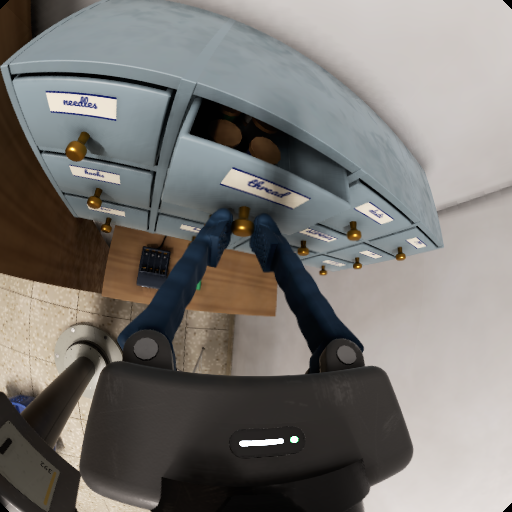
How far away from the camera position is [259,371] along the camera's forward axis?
1.13 metres

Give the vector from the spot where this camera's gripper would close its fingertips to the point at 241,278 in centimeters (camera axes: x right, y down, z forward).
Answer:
(-3.8, 10.0, 56.2)

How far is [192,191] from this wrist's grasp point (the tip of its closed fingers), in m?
0.05

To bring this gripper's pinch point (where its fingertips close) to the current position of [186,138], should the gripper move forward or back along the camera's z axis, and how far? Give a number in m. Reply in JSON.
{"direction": "back", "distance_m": 0.081}

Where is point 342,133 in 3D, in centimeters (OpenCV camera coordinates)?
(7.3, -10.3, 15.0)

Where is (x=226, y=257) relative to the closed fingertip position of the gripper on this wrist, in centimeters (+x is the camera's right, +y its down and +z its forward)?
(-8.9, 2.8, 55.0)

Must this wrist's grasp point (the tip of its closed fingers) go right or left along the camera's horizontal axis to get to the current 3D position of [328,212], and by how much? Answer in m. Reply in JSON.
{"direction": "right", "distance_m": 0.070}

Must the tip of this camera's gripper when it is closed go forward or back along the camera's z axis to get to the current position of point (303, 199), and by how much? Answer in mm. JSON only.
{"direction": "back", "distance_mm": 29}

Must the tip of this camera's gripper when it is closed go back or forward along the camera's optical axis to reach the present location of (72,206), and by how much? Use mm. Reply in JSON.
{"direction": "forward", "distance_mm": 52}

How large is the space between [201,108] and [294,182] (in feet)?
0.52

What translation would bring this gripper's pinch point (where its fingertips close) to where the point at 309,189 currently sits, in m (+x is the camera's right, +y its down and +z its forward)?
(0.047, -0.021, -0.041)

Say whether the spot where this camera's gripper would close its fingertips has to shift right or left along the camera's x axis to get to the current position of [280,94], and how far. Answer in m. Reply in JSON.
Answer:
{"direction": "right", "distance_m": 0.029}

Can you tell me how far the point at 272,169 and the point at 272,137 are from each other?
0.490 feet

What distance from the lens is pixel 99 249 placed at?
0.88m

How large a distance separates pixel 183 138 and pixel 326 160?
0.14 m

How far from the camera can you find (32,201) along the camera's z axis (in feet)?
0.81

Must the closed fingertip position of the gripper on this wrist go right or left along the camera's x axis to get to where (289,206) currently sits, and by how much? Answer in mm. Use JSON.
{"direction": "right", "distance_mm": 37}

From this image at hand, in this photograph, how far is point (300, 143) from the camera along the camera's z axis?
222 millimetres

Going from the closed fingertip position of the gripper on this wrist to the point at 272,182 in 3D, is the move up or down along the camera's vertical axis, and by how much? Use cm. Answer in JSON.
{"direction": "up", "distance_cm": 2.4}

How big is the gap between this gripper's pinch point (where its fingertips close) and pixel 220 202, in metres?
0.03
